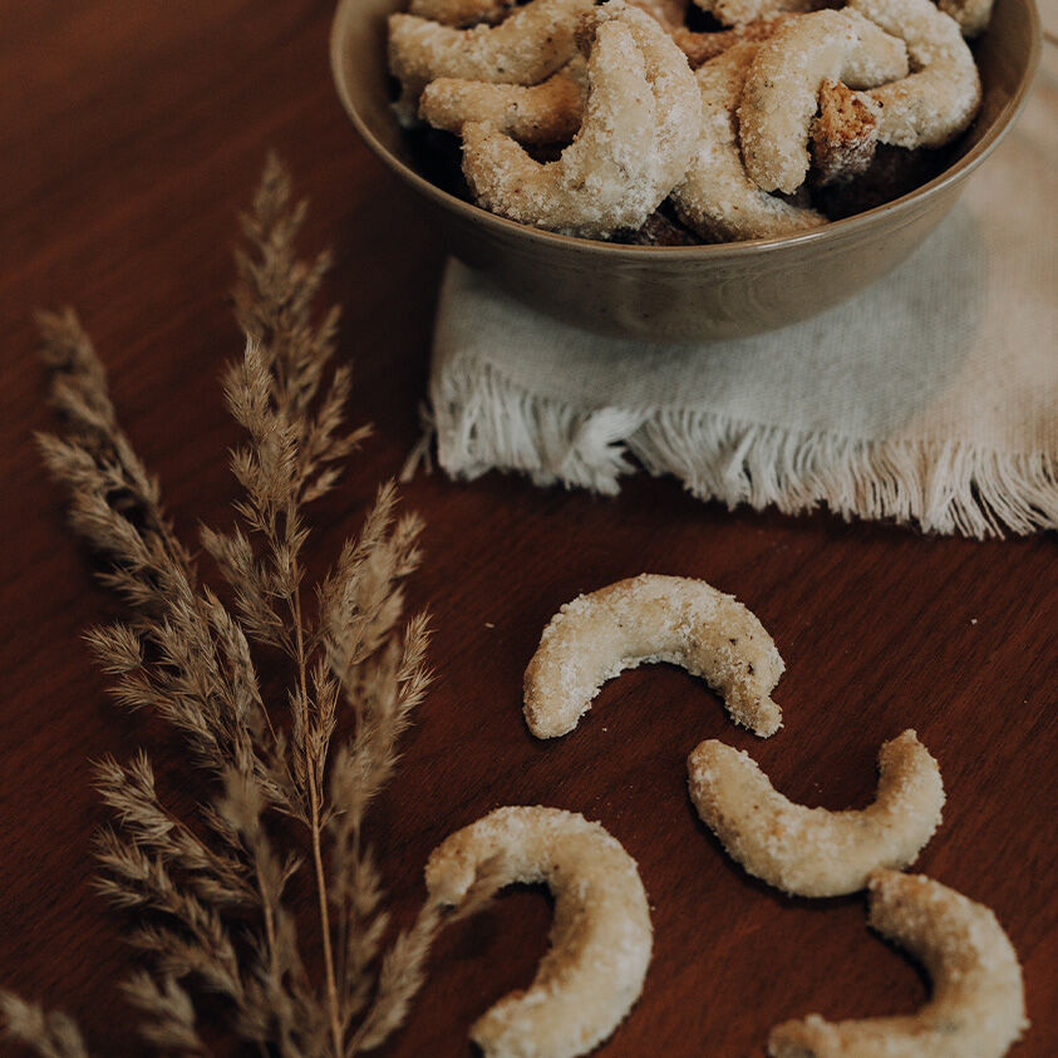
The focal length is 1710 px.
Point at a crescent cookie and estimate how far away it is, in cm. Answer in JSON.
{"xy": [645, 639], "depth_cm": 39.7}
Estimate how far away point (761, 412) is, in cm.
44.1
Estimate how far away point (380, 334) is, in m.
0.485
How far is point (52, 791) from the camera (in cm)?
39.7
